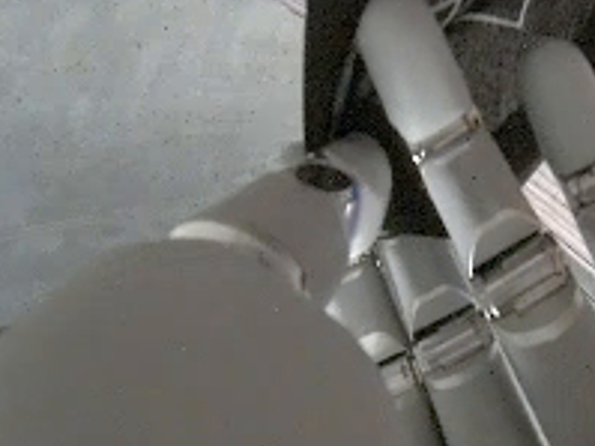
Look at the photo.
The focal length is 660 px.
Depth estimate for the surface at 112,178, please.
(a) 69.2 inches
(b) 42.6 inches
b
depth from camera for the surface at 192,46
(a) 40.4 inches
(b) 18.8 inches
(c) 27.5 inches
a
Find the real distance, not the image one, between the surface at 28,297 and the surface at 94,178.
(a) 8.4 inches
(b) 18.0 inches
a
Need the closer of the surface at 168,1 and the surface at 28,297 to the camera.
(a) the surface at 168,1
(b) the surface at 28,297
a
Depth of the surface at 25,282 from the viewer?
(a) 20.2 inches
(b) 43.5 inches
b
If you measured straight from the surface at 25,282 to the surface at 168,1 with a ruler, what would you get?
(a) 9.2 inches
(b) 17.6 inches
b
